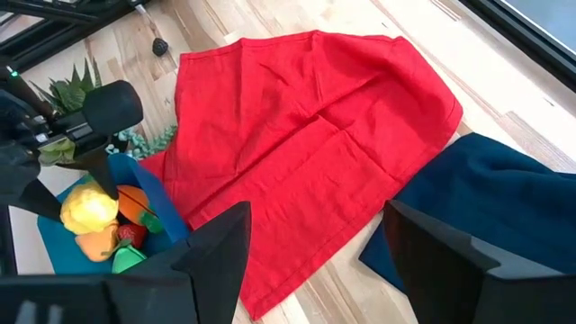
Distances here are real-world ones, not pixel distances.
1. Straight-line distance, pixel (472, 150) to pixel (113, 54)? Tell me briefly.
My estimate is 57.3cm.
2. What distance separates pixel (169, 22) from the camera? Tell me briefly.
51.1cm.
3. Say the depth of pixel (276, 184). Tell me briefly.
The depth is 36.4cm.
4. how far is it pixel (318, 195) to pixel (169, 22)
Tell me briefly.
The distance is about 41.0cm.
5. How far off is pixel (472, 150) from whoever took this picture? Tell me briefly.
Close to 32.0cm.
6. How far away does pixel (16, 157) sit from the point where this was shot? Tell me briefly.
I'd say 18.0cm.
